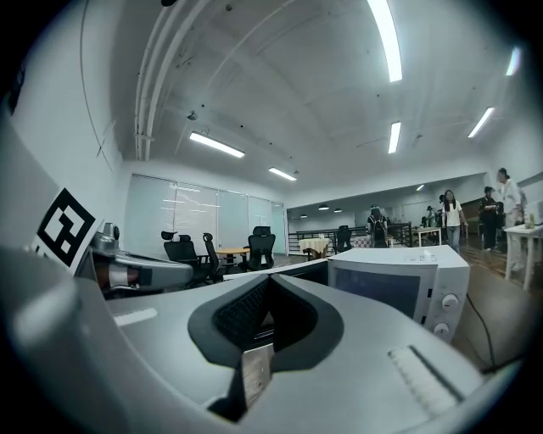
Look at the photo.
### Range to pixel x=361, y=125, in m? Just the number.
2.595

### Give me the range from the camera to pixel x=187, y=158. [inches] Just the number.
116.9

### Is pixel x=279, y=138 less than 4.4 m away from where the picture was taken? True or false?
True.

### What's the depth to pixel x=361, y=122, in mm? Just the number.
2505

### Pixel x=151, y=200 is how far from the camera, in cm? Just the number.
228.1

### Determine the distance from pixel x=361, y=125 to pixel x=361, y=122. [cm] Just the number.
10.8

